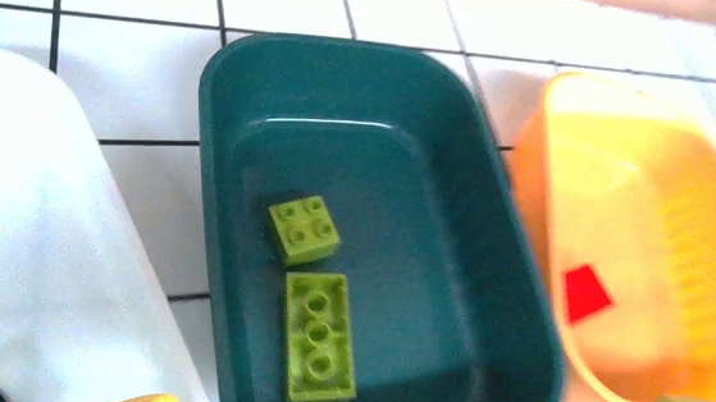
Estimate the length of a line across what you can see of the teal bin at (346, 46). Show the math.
Physical size ≈ 16.3 cm
Edges: (209, 276), (528, 246)
Apparent size = sqrt((528 - 209)^2 + (276 - 246)^2) = 320 px
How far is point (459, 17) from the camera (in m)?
0.458
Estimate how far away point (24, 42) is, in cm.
30.1
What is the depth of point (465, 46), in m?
0.443
